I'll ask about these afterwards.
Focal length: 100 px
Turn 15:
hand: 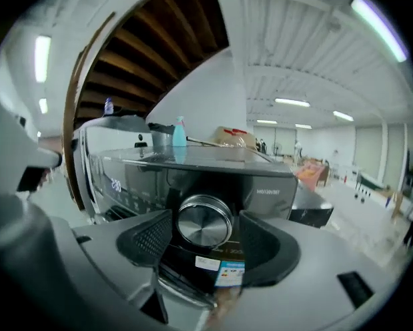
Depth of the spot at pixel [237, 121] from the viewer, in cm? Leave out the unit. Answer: 165.4
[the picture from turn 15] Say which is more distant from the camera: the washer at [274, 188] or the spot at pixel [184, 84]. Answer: spot at pixel [184, 84]
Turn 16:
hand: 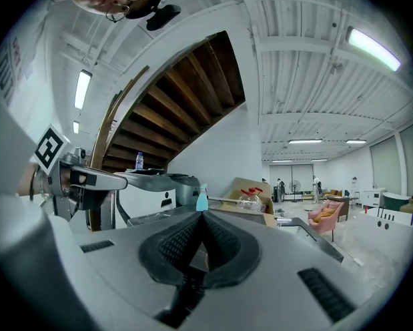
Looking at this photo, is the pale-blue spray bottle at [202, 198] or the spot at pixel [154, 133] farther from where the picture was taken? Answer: spot at pixel [154, 133]
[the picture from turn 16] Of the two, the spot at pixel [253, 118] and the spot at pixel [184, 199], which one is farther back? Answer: spot at pixel [253, 118]
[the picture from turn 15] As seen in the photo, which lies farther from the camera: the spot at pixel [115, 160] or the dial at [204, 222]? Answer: spot at pixel [115, 160]
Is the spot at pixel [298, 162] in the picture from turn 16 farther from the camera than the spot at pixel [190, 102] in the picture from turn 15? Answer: Yes.
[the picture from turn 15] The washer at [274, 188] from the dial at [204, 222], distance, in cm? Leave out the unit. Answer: 8.2
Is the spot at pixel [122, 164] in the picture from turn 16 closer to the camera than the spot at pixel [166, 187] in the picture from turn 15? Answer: No.
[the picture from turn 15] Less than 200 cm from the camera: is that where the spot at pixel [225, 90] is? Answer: Yes.
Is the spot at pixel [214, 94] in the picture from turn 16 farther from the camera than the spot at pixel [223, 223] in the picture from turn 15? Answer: Yes.
